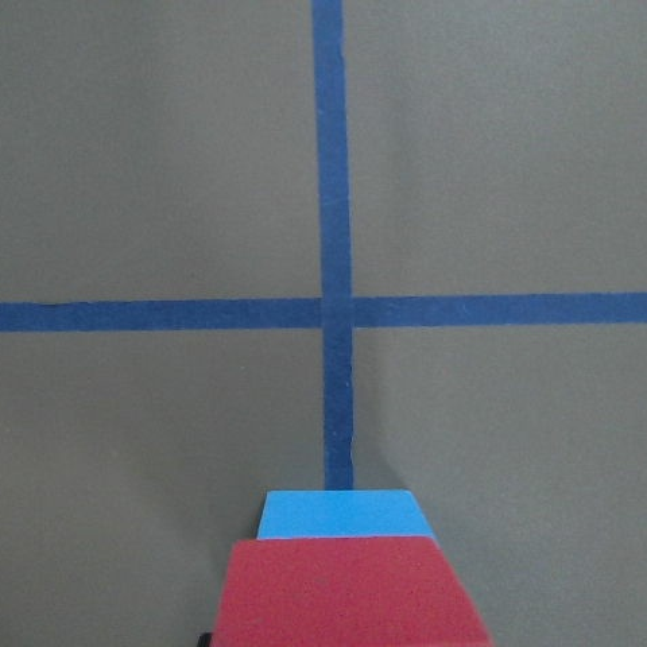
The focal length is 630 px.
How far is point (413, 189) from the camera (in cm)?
20.5
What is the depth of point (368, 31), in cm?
20.3
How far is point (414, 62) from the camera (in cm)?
20.3
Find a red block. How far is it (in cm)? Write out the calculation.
Pixel: (349, 593)
Opposite edges: (223, 591), (464, 591)
Size in pixels = 464 - 223 = 241 px
True size ≈ 5.2 cm
Distance from the camera = focal length * true size / size in pixels = 630 * 5.2 / 241 = 13.6 cm
